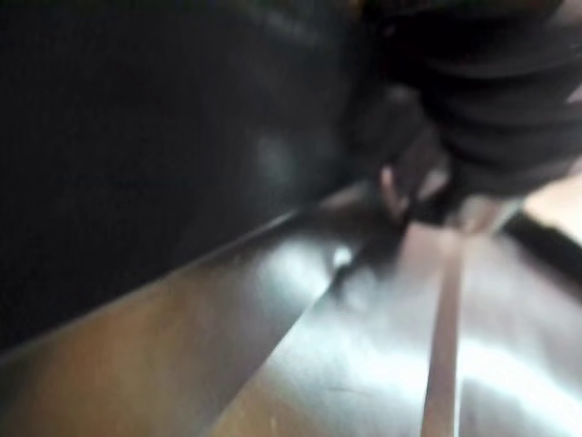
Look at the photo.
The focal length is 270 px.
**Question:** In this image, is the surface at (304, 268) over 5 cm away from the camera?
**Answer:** Yes.

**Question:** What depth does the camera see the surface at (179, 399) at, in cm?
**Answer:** 4.9

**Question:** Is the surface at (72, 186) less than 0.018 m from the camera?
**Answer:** No.

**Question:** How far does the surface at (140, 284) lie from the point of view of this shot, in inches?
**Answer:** 1.5

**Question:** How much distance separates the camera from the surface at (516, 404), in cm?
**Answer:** 6.5

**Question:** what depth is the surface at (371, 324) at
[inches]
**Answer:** 2.4

